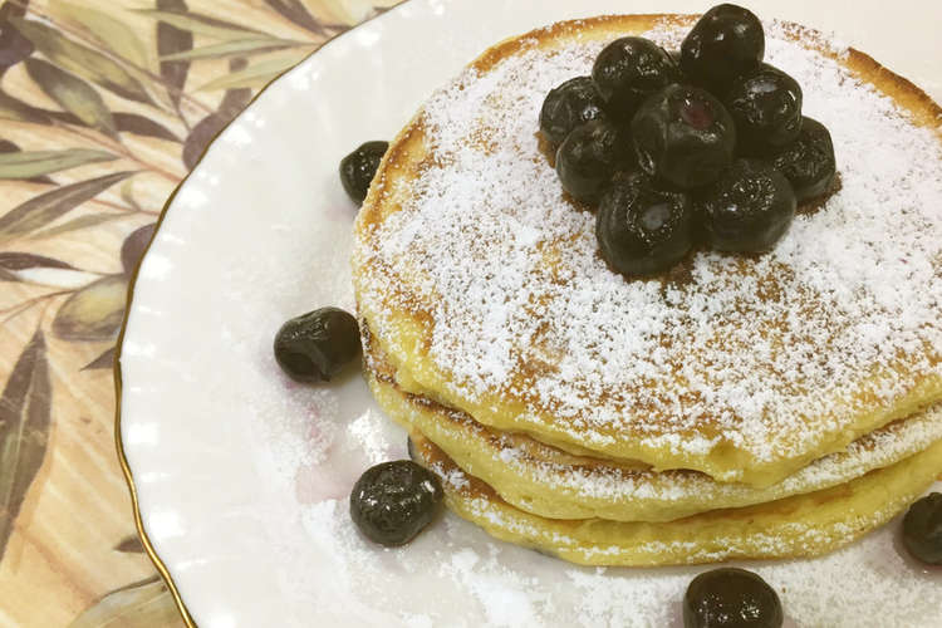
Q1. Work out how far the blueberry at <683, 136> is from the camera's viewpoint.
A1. 0.189 meters.

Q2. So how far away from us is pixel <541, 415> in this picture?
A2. 0.195 meters.

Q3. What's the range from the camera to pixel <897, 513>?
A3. 0.209 meters.

